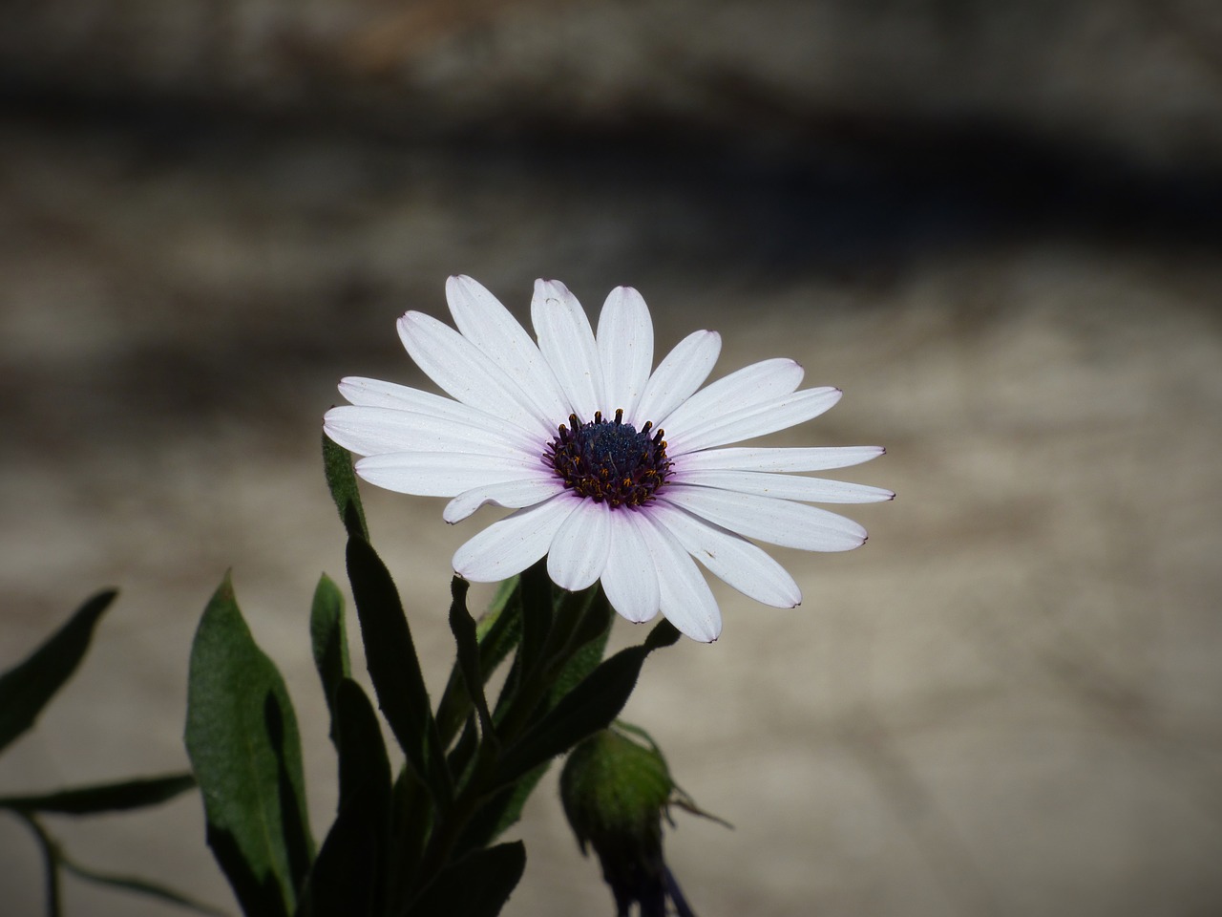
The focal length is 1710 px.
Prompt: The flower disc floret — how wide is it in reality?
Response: To fit around the flower disc floret, the fingers should spread 0.6 in.

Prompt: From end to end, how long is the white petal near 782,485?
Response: The true length of the white petal near 782,485, not its pixel size, is 1.0 in.

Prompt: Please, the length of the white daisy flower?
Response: Lengthwise, the white daisy flower comes in at around 2.3 in.

